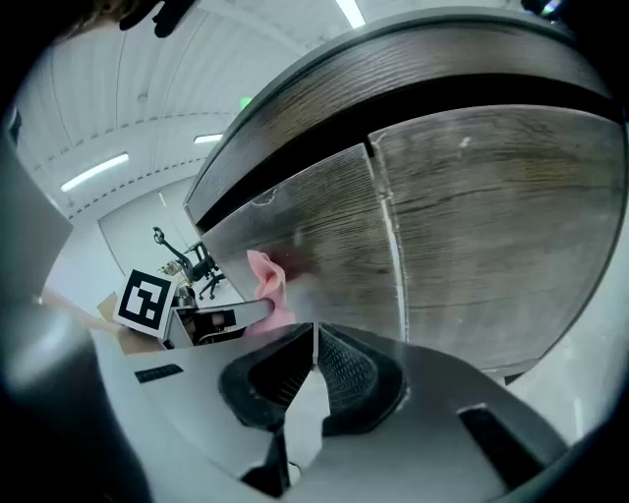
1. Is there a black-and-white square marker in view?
Yes, there is.
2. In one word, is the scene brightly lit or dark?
Bright
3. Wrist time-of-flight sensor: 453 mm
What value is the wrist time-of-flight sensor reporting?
453 mm
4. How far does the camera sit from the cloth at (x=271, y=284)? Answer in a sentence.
The cloth at (x=271, y=284) is at a depth of 211 mm.
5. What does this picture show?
A fisheye view from a gripper in front of a wood-grain cabinet, with a pink cloth, a black-and-white square marker and a white ceiling with strip lights.
